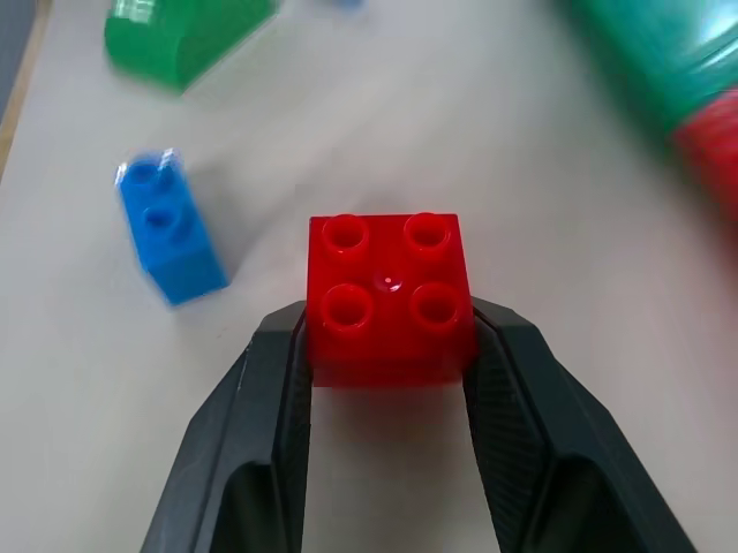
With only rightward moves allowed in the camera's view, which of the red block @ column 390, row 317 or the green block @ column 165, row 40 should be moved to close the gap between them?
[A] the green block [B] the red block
[A]
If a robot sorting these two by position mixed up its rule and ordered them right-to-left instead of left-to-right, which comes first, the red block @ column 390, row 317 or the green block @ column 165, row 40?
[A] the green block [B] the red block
[B]
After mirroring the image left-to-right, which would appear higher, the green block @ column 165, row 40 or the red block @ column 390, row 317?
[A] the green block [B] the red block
[A]
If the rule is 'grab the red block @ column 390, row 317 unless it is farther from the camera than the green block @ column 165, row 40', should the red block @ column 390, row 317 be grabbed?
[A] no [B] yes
[B]
